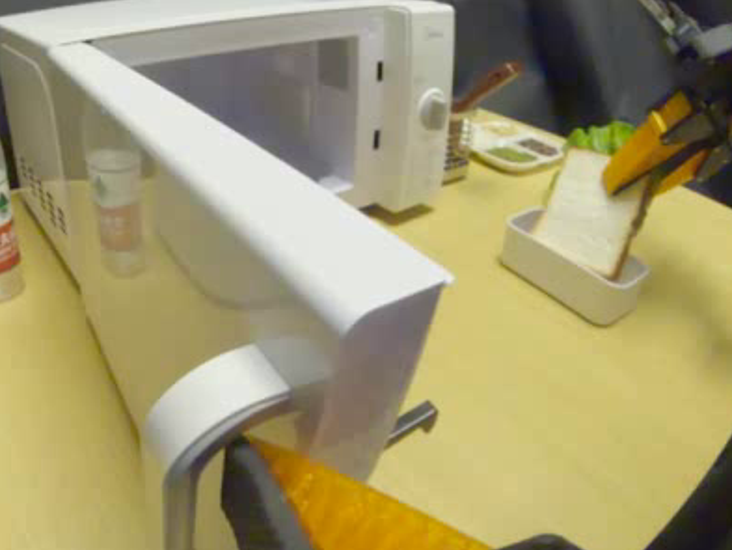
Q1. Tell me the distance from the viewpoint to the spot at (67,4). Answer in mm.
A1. 645 mm

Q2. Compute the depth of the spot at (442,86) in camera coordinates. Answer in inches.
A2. 25.7 in

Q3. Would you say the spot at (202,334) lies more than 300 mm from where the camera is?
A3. No

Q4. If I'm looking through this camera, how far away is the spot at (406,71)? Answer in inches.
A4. 24.2 in

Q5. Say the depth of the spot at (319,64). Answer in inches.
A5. 25.4 in

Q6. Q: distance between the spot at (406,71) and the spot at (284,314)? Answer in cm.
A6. 52.7 cm

